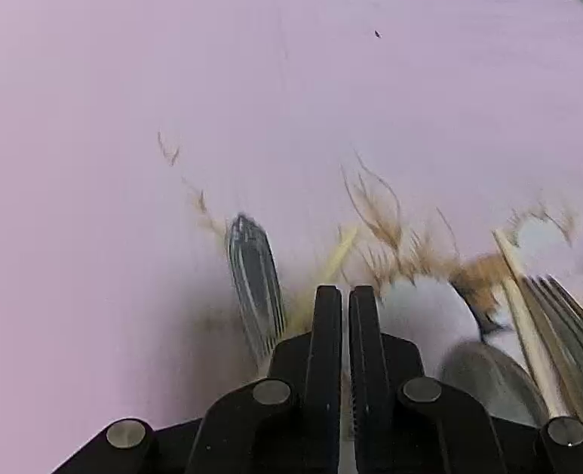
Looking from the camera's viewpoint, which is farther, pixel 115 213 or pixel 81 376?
pixel 115 213

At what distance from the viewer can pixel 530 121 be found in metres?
0.193

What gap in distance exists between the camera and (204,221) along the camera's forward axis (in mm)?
168

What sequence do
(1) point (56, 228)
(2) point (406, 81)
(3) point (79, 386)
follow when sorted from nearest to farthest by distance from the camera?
(3) point (79, 386)
(1) point (56, 228)
(2) point (406, 81)

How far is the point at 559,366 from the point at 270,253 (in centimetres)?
11.5

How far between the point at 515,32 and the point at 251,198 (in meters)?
0.169

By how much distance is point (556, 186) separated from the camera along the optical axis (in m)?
0.181

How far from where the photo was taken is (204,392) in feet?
0.469

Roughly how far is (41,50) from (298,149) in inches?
4.91

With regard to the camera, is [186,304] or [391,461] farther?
[186,304]

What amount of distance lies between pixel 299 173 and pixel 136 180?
0.207 feet

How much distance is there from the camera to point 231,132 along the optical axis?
18.2cm

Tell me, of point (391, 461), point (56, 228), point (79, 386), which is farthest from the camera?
point (56, 228)

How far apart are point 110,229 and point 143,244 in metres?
0.014

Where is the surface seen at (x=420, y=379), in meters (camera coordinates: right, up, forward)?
(0.023, -0.027, 0.081)

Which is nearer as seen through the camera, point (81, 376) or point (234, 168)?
point (81, 376)

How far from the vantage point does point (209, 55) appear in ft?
0.620

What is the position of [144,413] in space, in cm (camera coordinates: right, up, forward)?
(-4.8, -5.8, 13.8)

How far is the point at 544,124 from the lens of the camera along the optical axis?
0.192 meters

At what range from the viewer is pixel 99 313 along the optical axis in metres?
0.150

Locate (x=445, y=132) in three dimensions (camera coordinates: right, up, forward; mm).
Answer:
(66, 44, 188)

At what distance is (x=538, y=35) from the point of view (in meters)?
0.213

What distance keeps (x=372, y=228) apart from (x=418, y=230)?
0.018 meters
